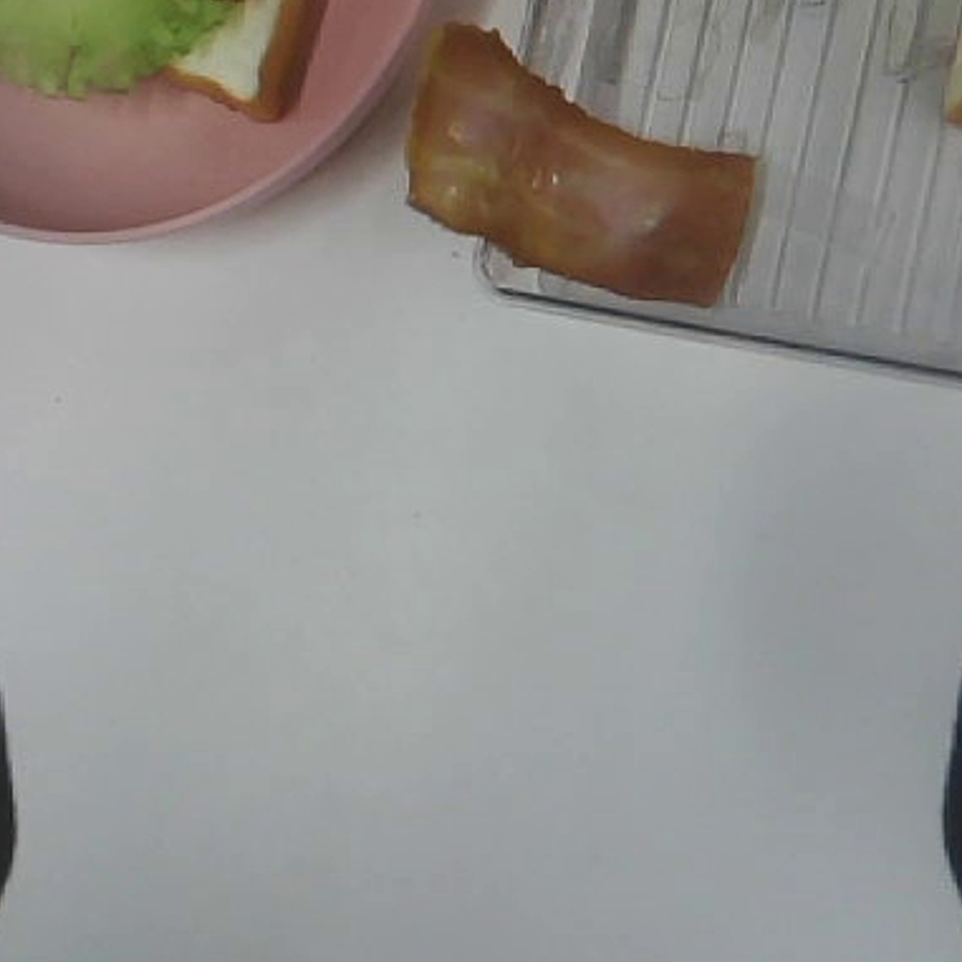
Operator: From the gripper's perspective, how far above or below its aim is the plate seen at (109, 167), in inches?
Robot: Up by 0.4in
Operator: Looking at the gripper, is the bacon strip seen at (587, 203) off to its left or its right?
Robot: Right
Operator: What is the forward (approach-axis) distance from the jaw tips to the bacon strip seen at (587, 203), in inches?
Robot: Roughly 9.4in
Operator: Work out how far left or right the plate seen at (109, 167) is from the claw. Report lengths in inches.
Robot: Left by 4.0in
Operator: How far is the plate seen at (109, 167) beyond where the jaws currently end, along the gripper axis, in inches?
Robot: Roughly 10.9in
